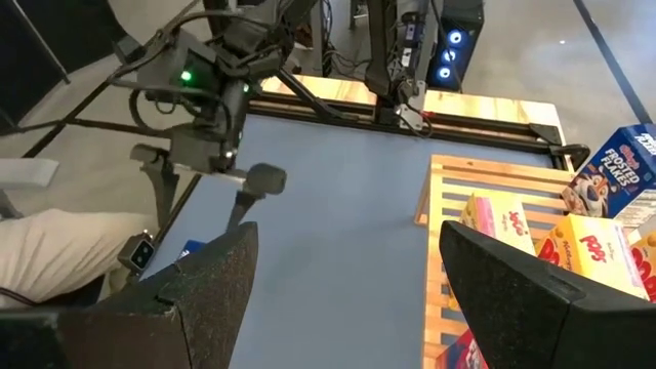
**Question:** In the left-right direction, how far is the yellow box located at x=584, y=245 from the fingers? Tell me briefly.
**Answer:** Maybe 202 mm right.

**Question:** How far does the camera sit from the yellow box located at x=584, y=245? Answer in a sentence.
**Answer:** That's 270 mm.

**Question:** How much up or down, in end-effector terms, separates the jaws' aim from the yellow box located at x=584, y=245? Answer in a sentence.
**Answer:** I'd say 88 mm down.

